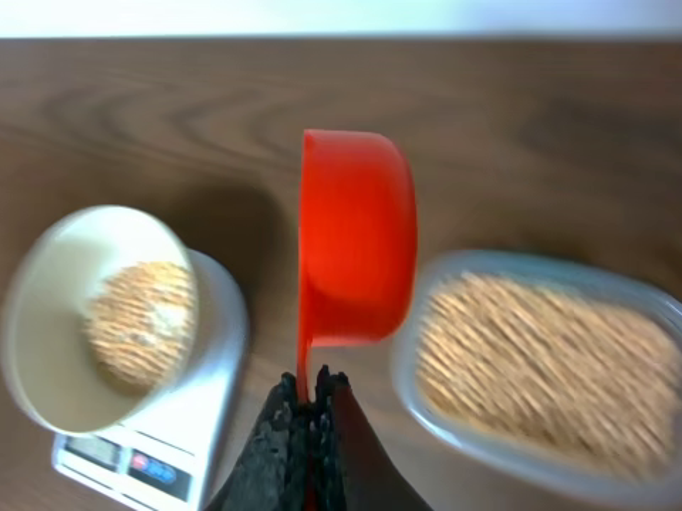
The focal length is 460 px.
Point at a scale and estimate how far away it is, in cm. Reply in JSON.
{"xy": [141, 462], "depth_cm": 38.6}
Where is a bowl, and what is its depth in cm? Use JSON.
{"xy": [678, 484], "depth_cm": 23.2}
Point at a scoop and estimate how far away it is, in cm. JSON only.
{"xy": [355, 205], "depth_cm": 9.8}
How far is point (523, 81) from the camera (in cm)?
38.1
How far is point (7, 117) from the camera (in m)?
0.59
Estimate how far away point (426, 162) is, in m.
0.39
